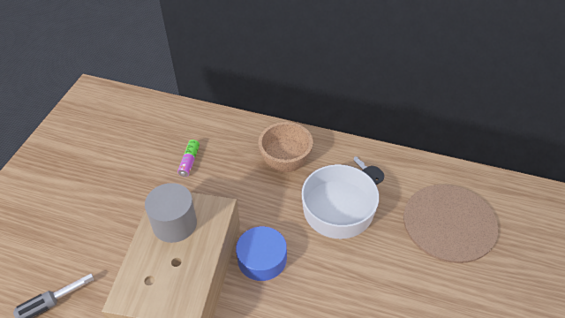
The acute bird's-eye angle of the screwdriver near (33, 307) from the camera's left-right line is 34°.
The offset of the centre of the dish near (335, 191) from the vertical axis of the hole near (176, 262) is 20 cm.
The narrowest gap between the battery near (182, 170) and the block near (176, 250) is 6 cm.
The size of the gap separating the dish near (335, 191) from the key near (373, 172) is 1 cm.
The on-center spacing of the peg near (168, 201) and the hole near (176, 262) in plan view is 5 cm.
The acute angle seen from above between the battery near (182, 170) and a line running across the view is 80°.
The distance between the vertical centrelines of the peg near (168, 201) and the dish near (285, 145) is 18 cm.
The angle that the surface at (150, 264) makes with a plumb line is 90°.
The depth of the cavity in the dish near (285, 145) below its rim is 2 cm.
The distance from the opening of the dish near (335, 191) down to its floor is 3 cm.
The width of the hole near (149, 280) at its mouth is 1 cm.
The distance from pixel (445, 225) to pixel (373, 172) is 11 cm.
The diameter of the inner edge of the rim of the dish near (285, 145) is 6 cm.
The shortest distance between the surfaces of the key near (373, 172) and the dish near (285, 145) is 6 cm.
